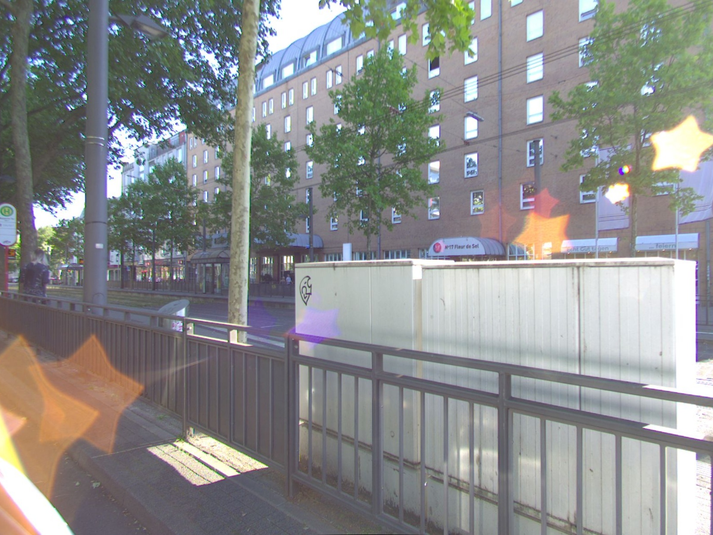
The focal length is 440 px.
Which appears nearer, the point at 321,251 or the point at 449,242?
the point at 449,242

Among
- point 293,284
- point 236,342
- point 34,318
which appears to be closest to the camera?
point 293,284

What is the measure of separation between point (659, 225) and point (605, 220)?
478 cm

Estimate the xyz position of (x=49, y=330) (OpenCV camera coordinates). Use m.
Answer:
(-4.74, 0.95, 7.07)

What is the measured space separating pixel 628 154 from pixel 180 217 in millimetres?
34374

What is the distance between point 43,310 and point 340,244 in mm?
35333

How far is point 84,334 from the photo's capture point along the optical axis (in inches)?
224

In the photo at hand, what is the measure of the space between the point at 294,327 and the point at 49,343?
300 inches

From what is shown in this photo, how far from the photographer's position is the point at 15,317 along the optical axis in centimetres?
912

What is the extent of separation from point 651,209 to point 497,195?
9.46 metres

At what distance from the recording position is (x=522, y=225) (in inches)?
1160

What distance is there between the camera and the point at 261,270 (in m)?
52.7

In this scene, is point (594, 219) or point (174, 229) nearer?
point (594, 219)

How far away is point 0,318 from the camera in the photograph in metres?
10.2

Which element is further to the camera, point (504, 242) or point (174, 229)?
point (174, 229)

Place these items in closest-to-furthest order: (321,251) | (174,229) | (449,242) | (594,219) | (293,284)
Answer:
(293,284), (594,219), (449,242), (174,229), (321,251)

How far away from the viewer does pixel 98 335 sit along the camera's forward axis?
5.35 meters

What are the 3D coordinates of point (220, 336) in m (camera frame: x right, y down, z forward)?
(-3.12, 1.54, 10.39)

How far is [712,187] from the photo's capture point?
18.3m

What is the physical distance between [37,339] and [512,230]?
27646 mm

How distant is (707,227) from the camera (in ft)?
73.0

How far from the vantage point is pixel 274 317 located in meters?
18.5

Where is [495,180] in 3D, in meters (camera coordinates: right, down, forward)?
(9.79, -5.96, 30.96)
